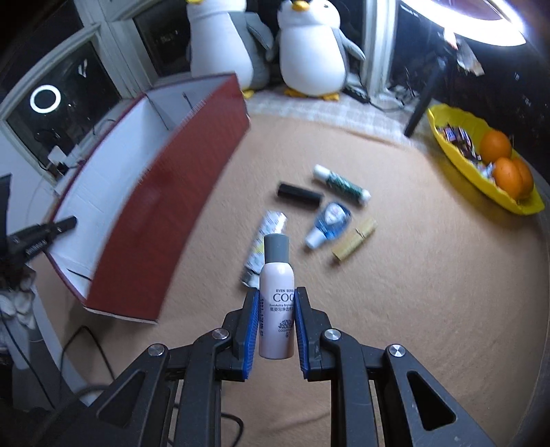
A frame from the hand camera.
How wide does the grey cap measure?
0.5 inches
